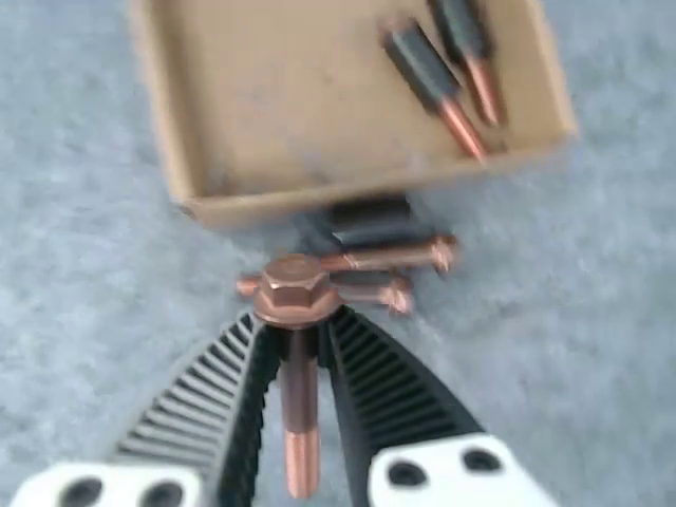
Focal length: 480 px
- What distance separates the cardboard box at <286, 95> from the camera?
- about 8.4 inches
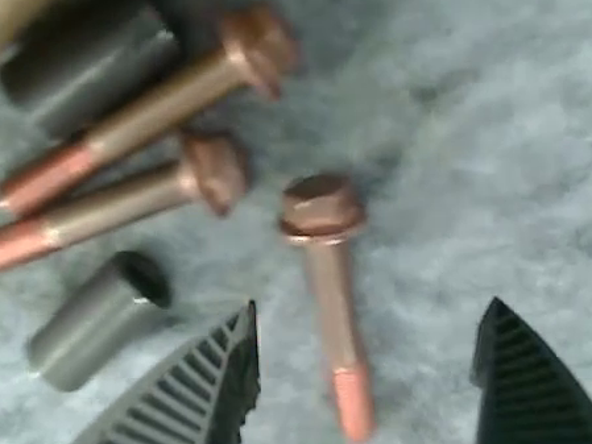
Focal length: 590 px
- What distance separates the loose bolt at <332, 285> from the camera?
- about 5.5 inches
